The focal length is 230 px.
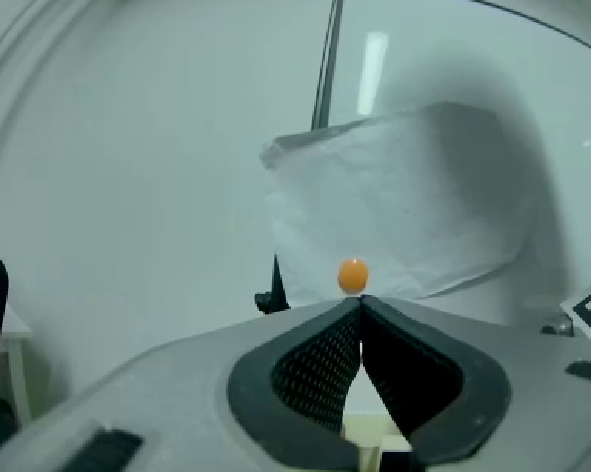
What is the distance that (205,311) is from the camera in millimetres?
283

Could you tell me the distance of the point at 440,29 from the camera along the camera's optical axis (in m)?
0.246

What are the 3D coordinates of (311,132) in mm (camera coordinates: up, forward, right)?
(112, 237, 15)

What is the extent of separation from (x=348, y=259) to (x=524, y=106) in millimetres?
353

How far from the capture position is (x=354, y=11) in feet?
0.921

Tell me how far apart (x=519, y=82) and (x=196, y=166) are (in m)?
0.530

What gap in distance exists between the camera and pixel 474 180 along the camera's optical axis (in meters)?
0.206

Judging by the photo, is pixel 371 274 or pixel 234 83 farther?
pixel 234 83

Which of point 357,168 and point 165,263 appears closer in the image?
point 357,168

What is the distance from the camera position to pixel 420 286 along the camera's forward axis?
0.715 feet

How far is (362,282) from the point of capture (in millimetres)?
227

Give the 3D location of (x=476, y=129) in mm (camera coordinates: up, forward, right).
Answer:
(121, 203, 214)

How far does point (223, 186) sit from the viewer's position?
0.974ft

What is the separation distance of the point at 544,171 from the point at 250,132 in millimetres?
411

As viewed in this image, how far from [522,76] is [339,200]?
39.5 cm

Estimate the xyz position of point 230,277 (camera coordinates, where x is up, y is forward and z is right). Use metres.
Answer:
(-0.049, 0.278, -0.076)

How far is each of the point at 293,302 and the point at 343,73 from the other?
0.296 meters

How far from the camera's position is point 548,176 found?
0.189 meters

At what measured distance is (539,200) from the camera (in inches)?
7.49

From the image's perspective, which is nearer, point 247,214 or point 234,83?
point 247,214

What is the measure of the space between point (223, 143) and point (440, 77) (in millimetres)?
327
